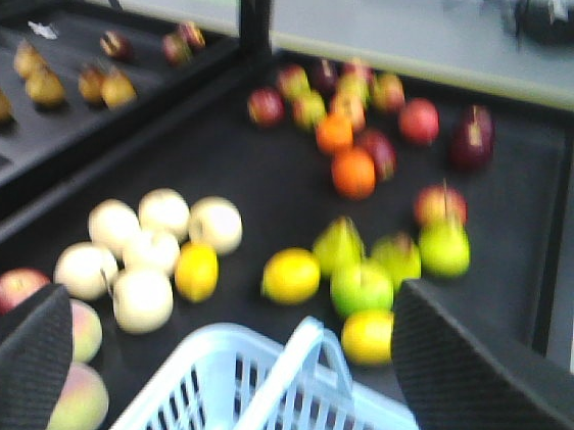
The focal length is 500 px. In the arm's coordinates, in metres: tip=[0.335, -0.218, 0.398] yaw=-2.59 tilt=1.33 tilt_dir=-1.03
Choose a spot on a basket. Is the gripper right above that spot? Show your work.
Basket: at (273, 375)
Going straight down, the gripper lands: below the picture
Gap right in the picture: about 0.041 m
Gap up in the picture: about 0.131 m
Picture right, in the arm's axes = (cos(yaw), sin(yaw)) = (cos(-2.59), sin(-2.59)) = (-0.852, -0.524)
Picture up, in the arm's axes = (-sin(yaw), cos(yaw)) = (0.524, -0.852)
Move = gap right * picture right + gap up * picture up = 0.041 * (-0.852, -0.524) + 0.131 * (0.524, -0.852) = (0.034, -0.133) m
Target = tip + move = (0.335, -0.218) + (0.034, -0.133) = (0.369, -0.351) m
Length of the move = sqrt(0.034^2 + (-0.133)^2) = 0.137 m
Lined up (within 0.02 m)? 0.137 >= 0.02, so no
